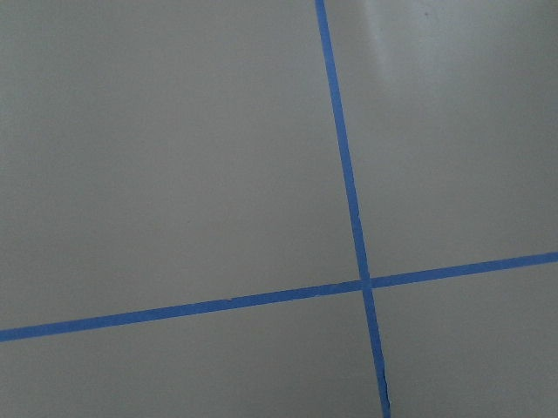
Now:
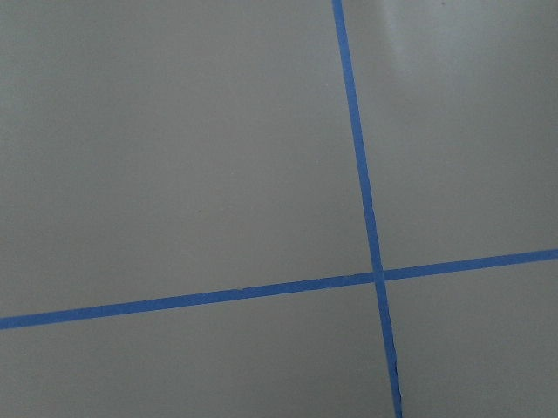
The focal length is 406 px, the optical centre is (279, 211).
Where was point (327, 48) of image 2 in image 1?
[312, 60]
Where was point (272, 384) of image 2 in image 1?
[262, 392]
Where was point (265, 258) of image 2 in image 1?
[253, 268]
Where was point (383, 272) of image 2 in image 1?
[370, 279]
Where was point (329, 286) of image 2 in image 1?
[316, 295]
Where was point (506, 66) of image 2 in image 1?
[490, 74]
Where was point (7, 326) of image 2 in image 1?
[1, 339]
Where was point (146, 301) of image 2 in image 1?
[136, 312]
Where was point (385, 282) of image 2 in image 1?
[372, 290]
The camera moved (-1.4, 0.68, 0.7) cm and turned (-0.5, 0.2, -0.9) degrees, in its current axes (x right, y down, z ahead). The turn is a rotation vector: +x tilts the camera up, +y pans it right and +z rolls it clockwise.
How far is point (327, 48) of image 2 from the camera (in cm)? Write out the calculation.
Same point in image 1: (312, 60)
Lens distortion: small
With the camera's turn undone = (312, 60) rotated by (0.5, -0.2, 0.9) degrees = (313, 57)
Shift in x = 313 - 327 = -14 px
Pixels from centre = 313 - 279 = 34 px
Depth = (focal length × move right - pixels from centre × move ahead) / shift = (406 × (-1.4) - 34 × 0.7) / (-14) = (-568.4 - 23.8) / (-14) = -592.2 / (-14) = 42.3 cm
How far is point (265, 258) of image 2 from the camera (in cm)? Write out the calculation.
Same point in image 1: (253, 268)
Lens distortion: small
With the camera's turn undone = (253, 268) rotated by (0.5, -0.2, 0.9) degrees = (251, 264)
Shift in x = 251 - 265 = -14 px
Pixels from centre = 251 - 279 = -28 px
Depth = (focal length × move right - pixels from centre × move ahead) / shift = (406 × (-1.4) - (-28) × 0.7) / (-14) = (-568.4 - (-19.6)) / (-14) = -548.8 / (-14) = 39.2 cm
